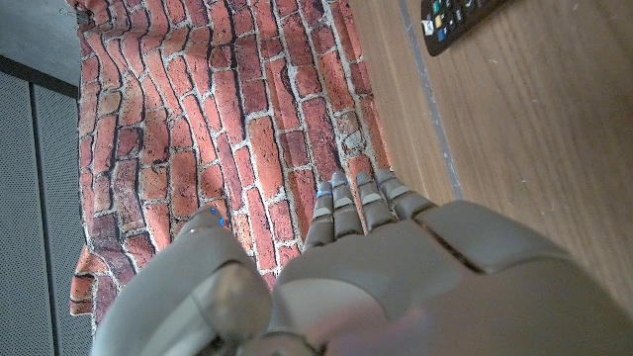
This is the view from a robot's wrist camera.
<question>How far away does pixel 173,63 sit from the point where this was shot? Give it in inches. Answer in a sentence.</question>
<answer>The estimated depth of pixel 173,63 from the camera is 23.7 in.</answer>
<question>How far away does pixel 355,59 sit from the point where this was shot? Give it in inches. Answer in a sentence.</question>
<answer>The estimated depth of pixel 355,59 from the camera is 22.2 in.</answer>
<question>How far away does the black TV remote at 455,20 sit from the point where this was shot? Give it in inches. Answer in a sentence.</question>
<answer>The estimated depth of the black TV remote at 455,20 from the camera is 6.2 in.</answer>
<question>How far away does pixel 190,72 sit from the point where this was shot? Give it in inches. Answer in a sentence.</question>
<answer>The estimated depth of pixel 190,72 from the camera is 23.3 in.</answer>
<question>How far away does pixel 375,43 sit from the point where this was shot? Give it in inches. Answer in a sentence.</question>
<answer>The estimated depth of pixel 375,43 from the camera is 16.6 in.</answer>
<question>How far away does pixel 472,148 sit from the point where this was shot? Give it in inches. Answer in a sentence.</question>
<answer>The estimated depth of pixel 472,148 from the camera is 8.2 in.</answer>
